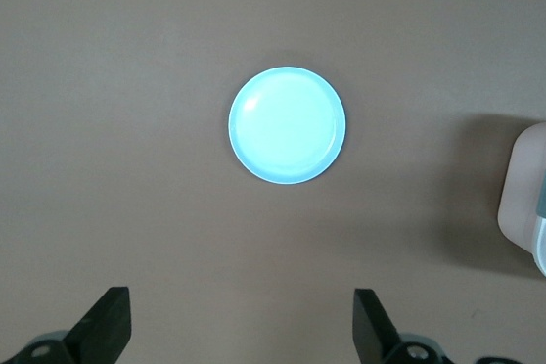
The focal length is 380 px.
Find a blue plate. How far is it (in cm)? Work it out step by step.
Pixel: (289, 125)
Endpoints: (228, 125), (345, 125)
Span in the image = 345 − 228 = 117 px
Actual span ≈ 18.8 cm
Distance = focal length × actual span ÷ span in the image = 380 × 18.8 ÷ 117 = 61.1 cm
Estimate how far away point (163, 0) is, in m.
0.608
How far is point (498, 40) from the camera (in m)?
0.594
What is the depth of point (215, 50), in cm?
61.3
